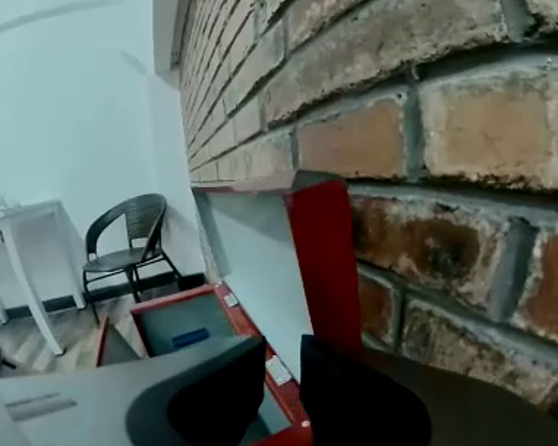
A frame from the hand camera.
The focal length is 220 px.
In this photo, of point 136,144 and point 407,154, the more distant one is point 136,144.
From the camera's viewpoint, the farther of point 435,218 and point 296,56 is point 296,56.
Point 382,50 and point 435,218 are 101 mm apart.
Measured in 3D, the distance from point 366,85 to point 407,154 is 53 mm.
Seen from the camera, point 84,280 lies at a depth of 911 mm.
The z-distance from the camera to point 366,85 is 121 mm.
